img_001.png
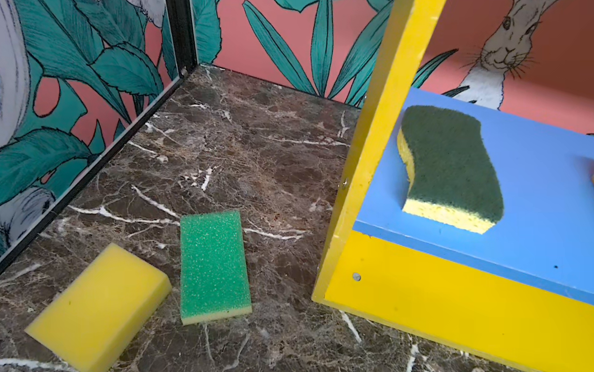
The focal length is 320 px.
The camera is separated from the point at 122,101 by 52.7 cm.
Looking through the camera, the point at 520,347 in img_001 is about 32.5 cm away.
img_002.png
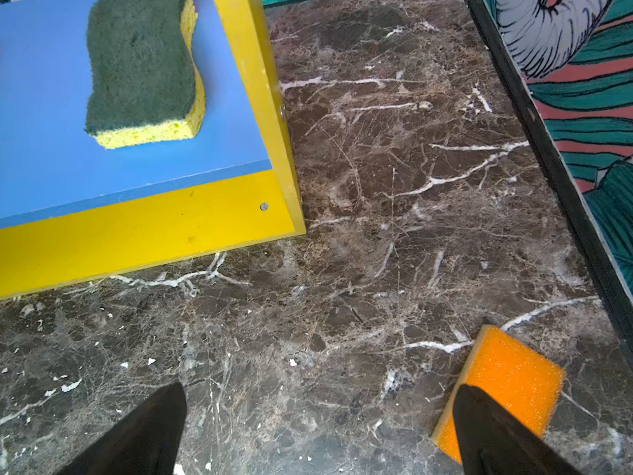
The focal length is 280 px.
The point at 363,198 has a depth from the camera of 32.8 cm.
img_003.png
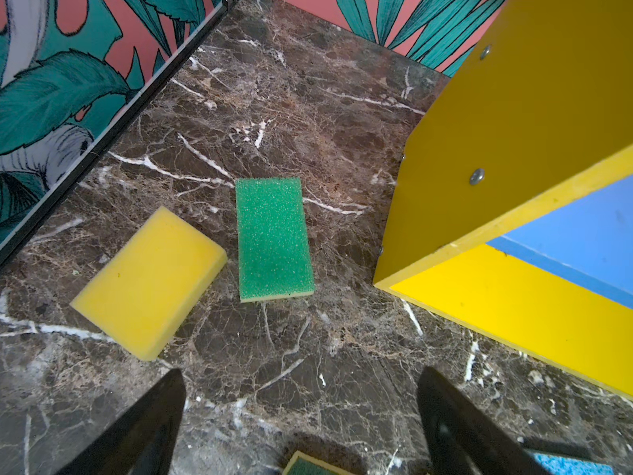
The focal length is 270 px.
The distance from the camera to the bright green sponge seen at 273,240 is 25.4 cm.
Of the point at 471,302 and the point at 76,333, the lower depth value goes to the point at 76,333.
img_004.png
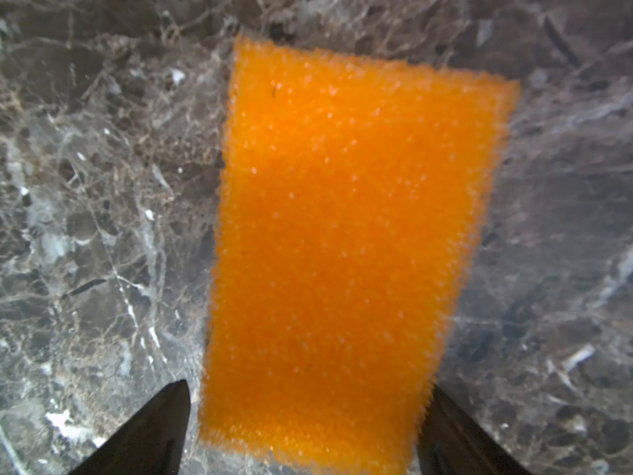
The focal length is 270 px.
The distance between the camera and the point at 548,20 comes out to 8.2 cm.
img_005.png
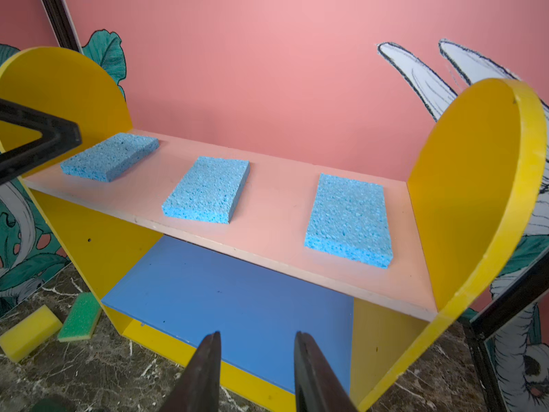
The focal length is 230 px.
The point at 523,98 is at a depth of 16.3 cm.
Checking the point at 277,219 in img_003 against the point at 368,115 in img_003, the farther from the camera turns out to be the point at 368,115 in img_003.
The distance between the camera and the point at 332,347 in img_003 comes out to 25.3 cm.
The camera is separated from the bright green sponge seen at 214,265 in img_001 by 33.5 cm.
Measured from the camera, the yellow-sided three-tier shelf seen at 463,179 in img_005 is 20.2 cm away.
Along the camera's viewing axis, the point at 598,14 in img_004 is 8.2 cm out.
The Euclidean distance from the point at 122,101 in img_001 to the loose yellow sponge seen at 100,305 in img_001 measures 34.8 cm.
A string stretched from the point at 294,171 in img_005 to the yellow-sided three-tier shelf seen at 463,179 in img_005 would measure 19.2 cm.
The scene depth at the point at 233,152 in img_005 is 38.2 cm.
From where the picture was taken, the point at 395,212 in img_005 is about 28.6 cm away.
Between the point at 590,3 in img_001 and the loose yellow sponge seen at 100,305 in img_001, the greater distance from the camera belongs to the point at 590,3 in img_001.
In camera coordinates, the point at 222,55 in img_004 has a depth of 8.5 cm.
